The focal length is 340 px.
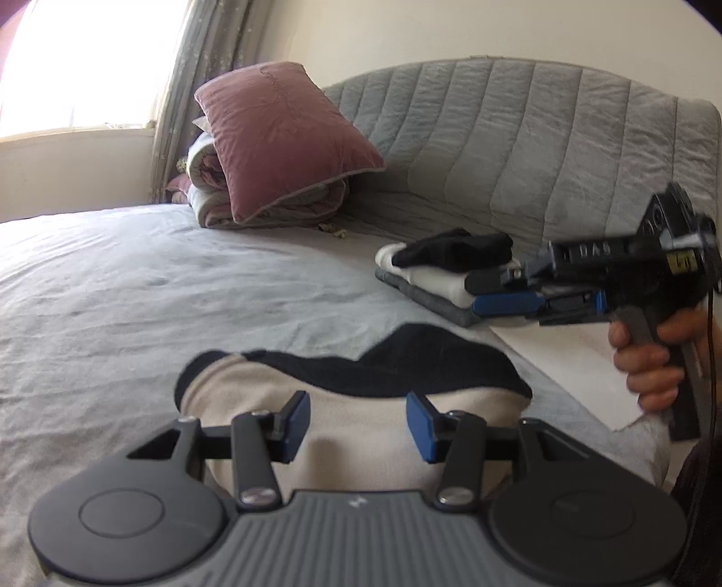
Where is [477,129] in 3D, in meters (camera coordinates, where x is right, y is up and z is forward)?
(0.322, 0.509, 0.770)

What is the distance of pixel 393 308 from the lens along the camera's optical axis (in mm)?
484

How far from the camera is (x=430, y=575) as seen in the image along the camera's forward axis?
0.134 ft

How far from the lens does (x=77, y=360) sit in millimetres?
230

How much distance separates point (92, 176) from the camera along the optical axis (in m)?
1.592

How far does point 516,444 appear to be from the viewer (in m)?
0.086

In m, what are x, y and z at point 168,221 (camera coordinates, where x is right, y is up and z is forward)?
(-0.582, 0.295, 0.888)

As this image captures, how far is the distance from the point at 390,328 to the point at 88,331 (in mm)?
357

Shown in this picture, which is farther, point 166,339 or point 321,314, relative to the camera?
point 321,314

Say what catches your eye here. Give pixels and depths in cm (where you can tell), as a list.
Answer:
- velvety pink pillow (280, 136): 73.3 cm
- quilted grey headboard (519, 136): 68.4 cm
- soft cream-and-black garment (361, 398)

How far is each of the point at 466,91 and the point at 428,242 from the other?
2.244ft

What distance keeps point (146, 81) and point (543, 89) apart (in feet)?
8.279

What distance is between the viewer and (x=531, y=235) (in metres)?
0.661

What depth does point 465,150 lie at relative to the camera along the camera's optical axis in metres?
0.781

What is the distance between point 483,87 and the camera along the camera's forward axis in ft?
2.458

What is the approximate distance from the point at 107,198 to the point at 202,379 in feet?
7.837

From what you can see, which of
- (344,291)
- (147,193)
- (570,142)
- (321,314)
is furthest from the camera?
(147,193)

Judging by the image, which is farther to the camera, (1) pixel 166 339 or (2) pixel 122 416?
(1) pixel 166 339
